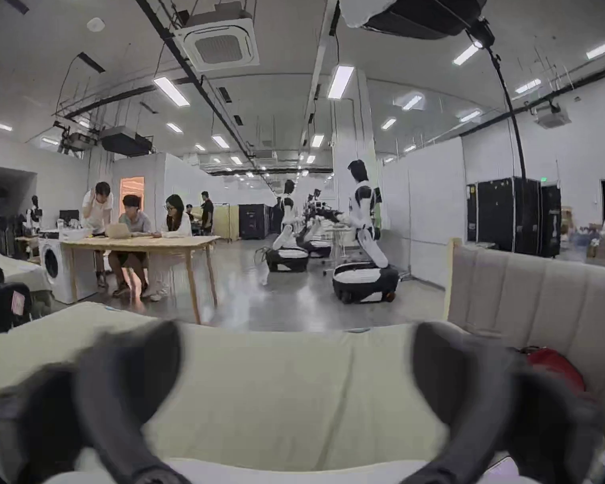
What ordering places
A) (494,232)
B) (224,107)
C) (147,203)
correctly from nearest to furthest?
(494,232) → (147,203) → (224,107)

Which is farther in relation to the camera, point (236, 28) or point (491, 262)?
point (236, 28)

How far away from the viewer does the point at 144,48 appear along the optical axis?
2.689 m

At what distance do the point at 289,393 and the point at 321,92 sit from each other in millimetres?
7185

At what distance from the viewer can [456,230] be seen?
7.042ft

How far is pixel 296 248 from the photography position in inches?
155.30

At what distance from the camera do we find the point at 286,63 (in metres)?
4.646

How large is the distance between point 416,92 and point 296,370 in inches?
317.91

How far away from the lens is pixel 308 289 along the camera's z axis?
2.939 m

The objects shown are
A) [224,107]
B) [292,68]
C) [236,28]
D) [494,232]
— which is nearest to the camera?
[236,28]

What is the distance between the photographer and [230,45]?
2129 millimetres

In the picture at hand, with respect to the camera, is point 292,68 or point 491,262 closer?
point 491,262

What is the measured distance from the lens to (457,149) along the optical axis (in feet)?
6.459

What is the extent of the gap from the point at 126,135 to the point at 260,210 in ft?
16.348

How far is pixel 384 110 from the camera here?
6.289 metres

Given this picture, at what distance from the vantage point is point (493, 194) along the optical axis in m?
2.902

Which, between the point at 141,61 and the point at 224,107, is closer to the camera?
the point at 141,61

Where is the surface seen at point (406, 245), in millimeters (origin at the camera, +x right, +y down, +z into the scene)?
(1536, 82, 3113)

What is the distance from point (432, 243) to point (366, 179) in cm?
121.1

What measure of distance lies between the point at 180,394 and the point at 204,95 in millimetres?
5152

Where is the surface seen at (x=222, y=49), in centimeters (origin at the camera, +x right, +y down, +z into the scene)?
(-109.0, -259.6, 218.6)

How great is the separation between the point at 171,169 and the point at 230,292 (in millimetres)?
5570

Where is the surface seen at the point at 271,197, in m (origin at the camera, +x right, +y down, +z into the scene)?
(-1.116, -1.615, 8.039)
